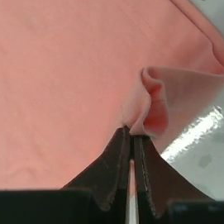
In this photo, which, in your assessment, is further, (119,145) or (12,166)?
(12,166)

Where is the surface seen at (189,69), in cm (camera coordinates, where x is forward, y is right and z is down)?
(18.2, 4.4, -2.5)

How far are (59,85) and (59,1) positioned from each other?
2.25 inches

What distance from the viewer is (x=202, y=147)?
0.204 meters

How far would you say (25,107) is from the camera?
0.812 feet

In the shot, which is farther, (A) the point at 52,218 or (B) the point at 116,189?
(B) the point at 116,189

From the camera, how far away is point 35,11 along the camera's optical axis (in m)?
0.208

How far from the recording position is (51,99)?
0.769ft

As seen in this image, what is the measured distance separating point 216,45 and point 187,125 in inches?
2.08

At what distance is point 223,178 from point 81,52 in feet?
0.401

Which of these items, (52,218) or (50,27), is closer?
(52,218)

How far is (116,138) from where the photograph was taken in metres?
0.126

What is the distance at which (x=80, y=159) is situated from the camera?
0.819 feet

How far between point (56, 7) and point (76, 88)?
2.10 inches

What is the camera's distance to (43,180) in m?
0.276

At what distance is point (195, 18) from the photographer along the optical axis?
17.0 cm

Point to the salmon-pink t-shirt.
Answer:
[30, 34]

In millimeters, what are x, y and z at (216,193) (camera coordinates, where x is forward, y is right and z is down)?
(214, 70, 54)
